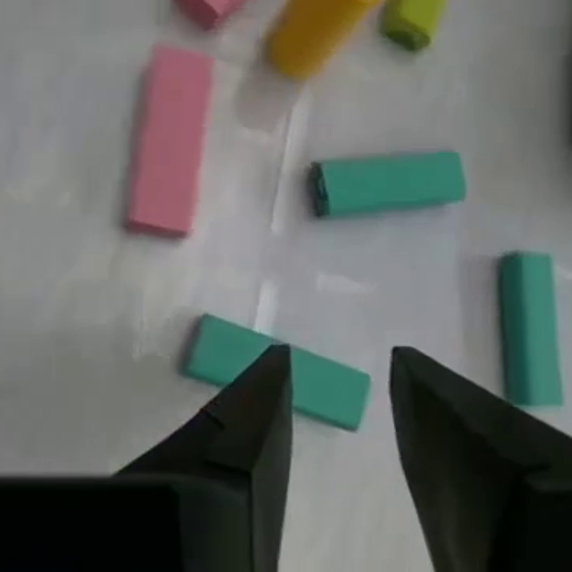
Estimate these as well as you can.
> Width of the pink block @ column 180, row 73 please. A rough figure will do.
I'd estimate 24 millimetres.
> Need to know how long the teal block @ column 533, row 386 is before moving on. A rough figure will do.
Looks like 73 millimetres.
> Width across the teal block @ column 533, row 386, please. A rough figure will do.
26 millimetres wide.
> Give the depth of the pink block @ column 180, row 73 relative to the camera. A rough figure will do.
203 millimetres.
